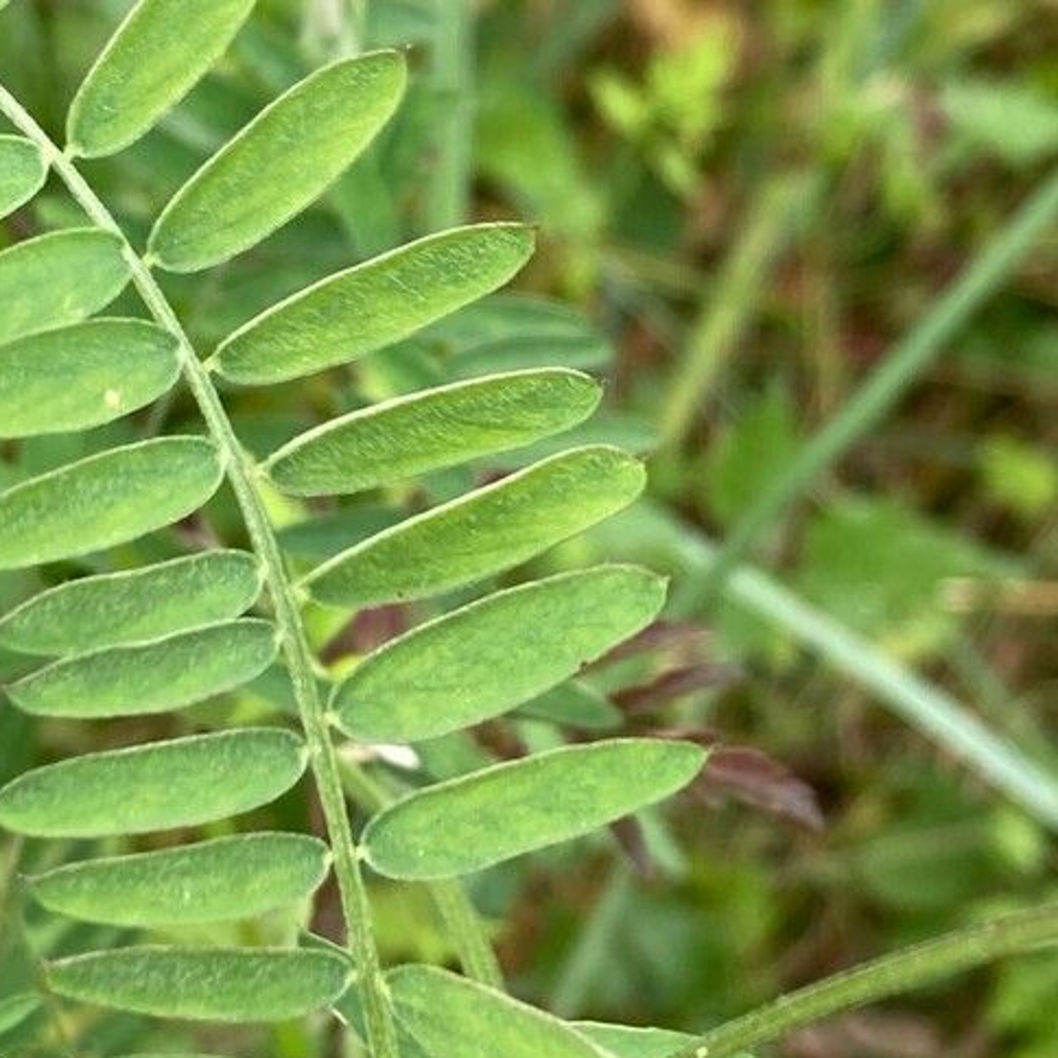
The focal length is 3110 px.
Prompt: Calculate the distance from point [7, 285] to the green leaflet at [523, 805].
Response: 4.6 cm.

Prompt: Estimate the real-world distance between point [259, 766] and point [720, 781].
Response: 4.7 cm.

Prompt: in the picture how much farther away point [720, 781] is than the green leaflet at [523, 805]
Response: 3.8 cm.

Prompt: How far is point [110, 377] from me, looking through this camera?
Response: 19.9 cm.

Prompt: What depth would a depth sensor at the camera report for point [7, 285]?
Response: 19.7 cm.

Prompt: What's the distance to point [259, 766] from the camera position?
Response: 19.9 cm.

